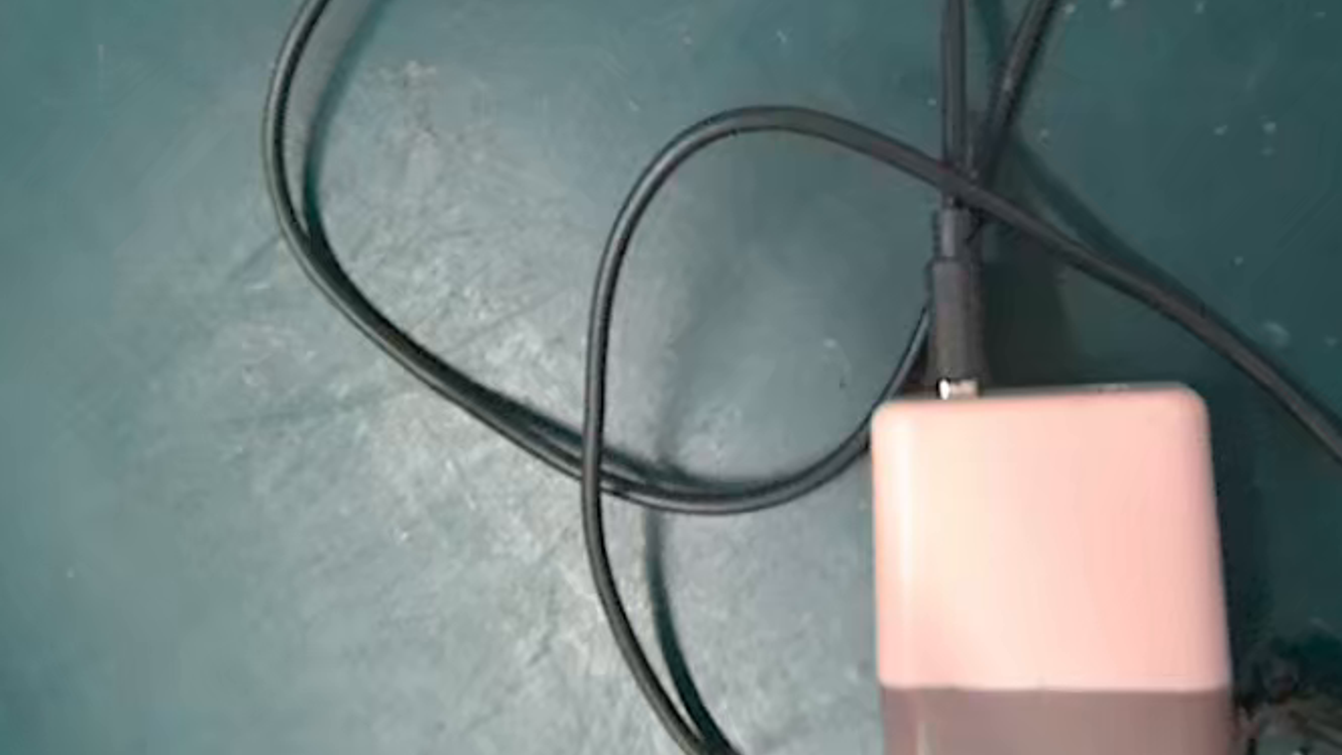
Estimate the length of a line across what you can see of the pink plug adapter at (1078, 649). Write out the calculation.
Actual size ≈ 4.1 cm
Edge pixels: (877, 662), (1228, 640)
Size in the image = √((1228 - 877)² + (662 - 640)²) = 352 px
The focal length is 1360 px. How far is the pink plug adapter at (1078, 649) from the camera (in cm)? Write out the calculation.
Depth = focal length · actual size / size in the image = 1360 · 4.1 / 352 = 15.8 cm
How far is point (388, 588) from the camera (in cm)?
21.0
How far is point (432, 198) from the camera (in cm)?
20.9
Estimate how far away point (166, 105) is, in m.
0.221
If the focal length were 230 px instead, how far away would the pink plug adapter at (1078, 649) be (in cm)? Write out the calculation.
Depth = focal length · actual size / size in the image = 230 · 4.1 / 352 = 2.7 cm
